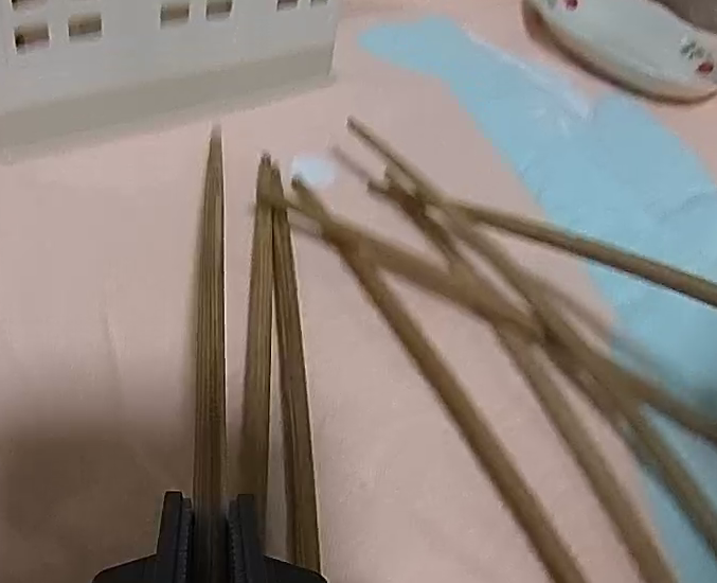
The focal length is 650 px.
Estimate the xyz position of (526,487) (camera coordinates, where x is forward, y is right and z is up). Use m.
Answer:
(0.180, 0.051, -0.055)

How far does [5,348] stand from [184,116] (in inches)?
6.00

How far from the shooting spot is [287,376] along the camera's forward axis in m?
0.192

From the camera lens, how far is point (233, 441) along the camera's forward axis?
0.171 meters

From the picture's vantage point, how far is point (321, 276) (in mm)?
228

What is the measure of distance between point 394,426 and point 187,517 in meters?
0.092

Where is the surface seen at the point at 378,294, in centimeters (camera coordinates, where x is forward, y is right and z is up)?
(22.4, 0.7, -0.1)

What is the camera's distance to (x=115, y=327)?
19.0 centimetres

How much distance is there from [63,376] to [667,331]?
23.1cm

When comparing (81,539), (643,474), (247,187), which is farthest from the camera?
(247,187)

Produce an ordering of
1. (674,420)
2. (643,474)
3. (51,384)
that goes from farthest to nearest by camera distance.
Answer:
(674,420) → (643,474) → (51,384)

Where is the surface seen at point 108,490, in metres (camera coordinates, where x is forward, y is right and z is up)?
(0.151, -0.062, -0.050)

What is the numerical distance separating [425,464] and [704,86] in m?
0.425

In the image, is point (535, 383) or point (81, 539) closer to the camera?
point (81, 539)

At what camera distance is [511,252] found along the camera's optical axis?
26.5cm

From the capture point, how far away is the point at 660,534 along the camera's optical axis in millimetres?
181

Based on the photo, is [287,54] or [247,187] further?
[287,54]

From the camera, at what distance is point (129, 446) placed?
0.162 meters

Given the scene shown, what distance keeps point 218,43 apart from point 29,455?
0.657 feet

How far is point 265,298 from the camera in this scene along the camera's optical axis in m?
0.214

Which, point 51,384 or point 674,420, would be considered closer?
point 51,384

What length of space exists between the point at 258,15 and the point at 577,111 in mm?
219

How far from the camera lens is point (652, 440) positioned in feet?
0.670
